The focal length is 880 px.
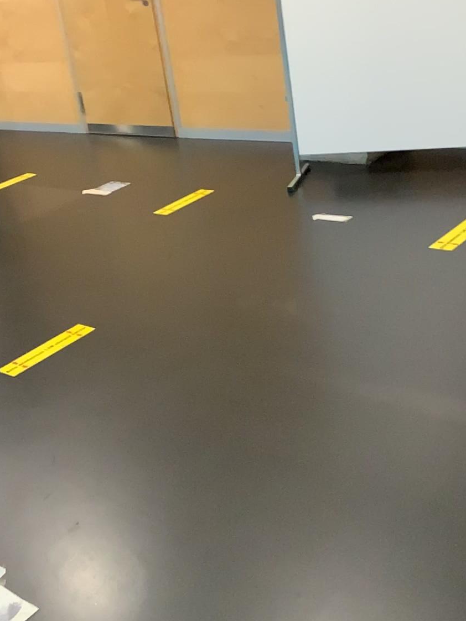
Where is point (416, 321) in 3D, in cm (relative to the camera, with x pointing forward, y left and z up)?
(307, -63, -4)

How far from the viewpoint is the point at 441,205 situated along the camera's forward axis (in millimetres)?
4110

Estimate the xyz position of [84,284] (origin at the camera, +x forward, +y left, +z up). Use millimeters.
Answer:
(3828, 649, 113)

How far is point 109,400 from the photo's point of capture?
2.88 meters

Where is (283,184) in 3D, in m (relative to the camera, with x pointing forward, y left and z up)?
(4.77, -0.28, 0.68)

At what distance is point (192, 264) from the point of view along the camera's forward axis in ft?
12.7

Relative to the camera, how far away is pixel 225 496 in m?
2.33

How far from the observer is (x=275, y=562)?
2079mm

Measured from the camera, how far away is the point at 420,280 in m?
3.38

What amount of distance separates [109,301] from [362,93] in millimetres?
1803

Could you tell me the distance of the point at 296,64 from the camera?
14.7 feet

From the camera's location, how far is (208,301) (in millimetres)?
3481

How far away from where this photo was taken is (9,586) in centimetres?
212

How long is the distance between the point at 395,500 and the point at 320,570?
0.97 ft

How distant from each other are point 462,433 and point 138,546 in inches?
35.7
